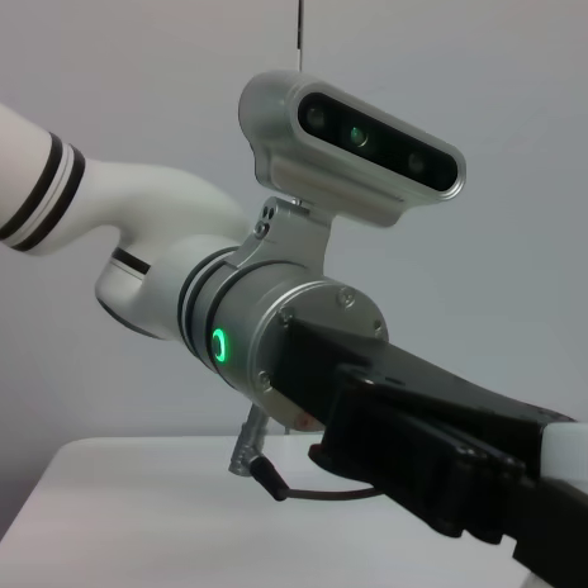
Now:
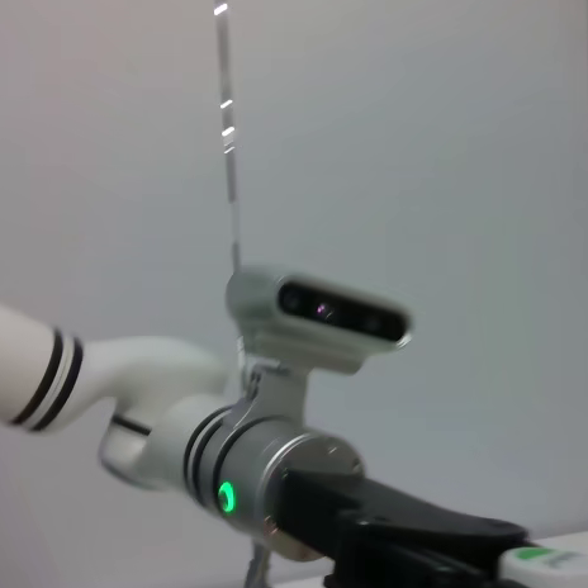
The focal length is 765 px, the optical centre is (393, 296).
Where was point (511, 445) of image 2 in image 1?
[572, 338]
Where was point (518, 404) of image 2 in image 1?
[587, 296]
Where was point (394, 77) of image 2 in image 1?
out of view
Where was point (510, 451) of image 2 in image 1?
[570, 344]
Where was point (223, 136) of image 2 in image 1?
out of view
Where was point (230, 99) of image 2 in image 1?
out of view
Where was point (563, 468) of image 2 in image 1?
out of view
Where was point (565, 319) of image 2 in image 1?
out of view
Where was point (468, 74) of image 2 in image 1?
out of view
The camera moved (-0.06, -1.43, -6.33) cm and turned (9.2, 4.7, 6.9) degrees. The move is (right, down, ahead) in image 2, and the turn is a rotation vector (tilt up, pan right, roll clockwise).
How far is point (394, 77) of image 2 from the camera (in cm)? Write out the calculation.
In image 1: out of view, so can't triangulate
Depth ~ 76.8 cm
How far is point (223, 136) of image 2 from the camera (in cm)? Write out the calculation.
In image 1: out of view, so can't triangulate
Depth ~ 73.4 cm
